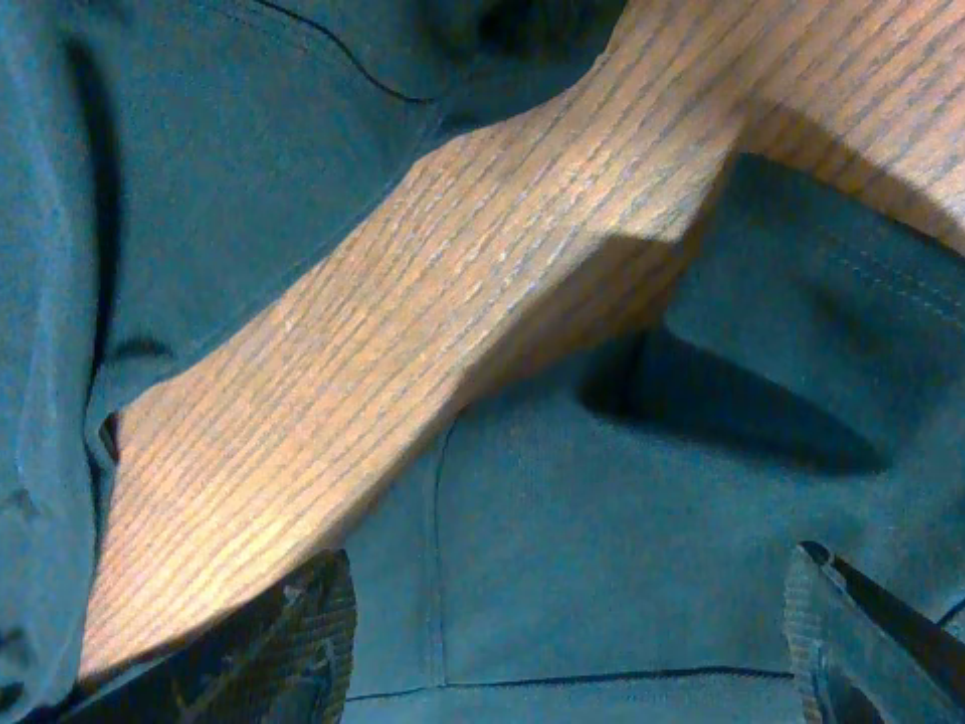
The gap between the jaw tips and the dark cloth located at (849, 405) is about 6cm.
